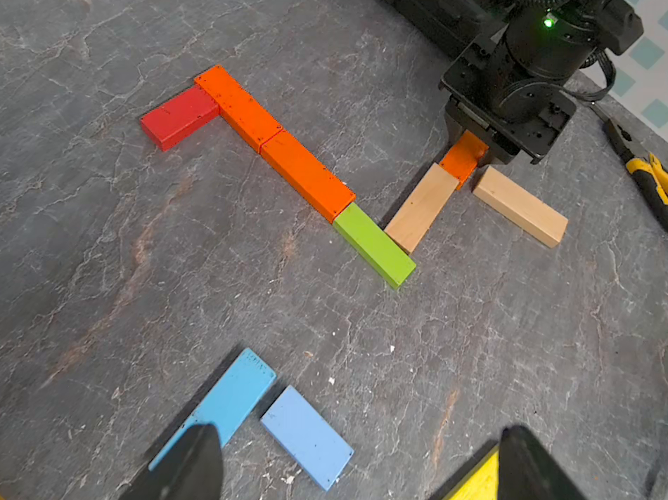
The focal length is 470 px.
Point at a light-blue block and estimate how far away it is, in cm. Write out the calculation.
Pixel: (306, 439)
Edge pixels: (274, 402), (341, 473)
Size in the image = √((341 − 274)² + (473 − 402)²) = 98 px
True size ≈ 6.0 cm
Depth = focal length × true size ÷ size in the image = 470 × 6.0 ÷ 98 = 28.8 cm
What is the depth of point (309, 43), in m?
0.50
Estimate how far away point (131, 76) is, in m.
0.43
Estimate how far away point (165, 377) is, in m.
0.32
